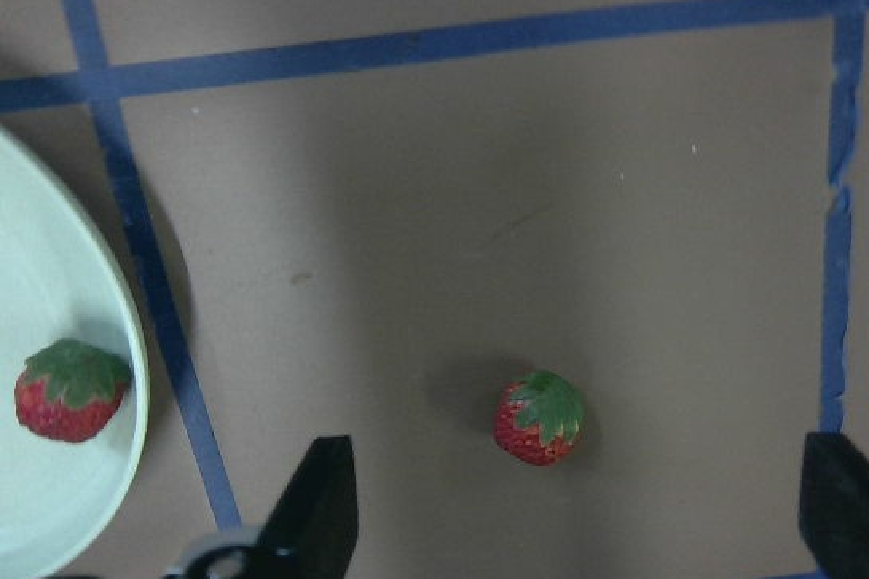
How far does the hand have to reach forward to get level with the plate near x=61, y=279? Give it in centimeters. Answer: Still 9.1 cm.
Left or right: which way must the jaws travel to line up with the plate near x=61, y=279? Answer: Left, I think.
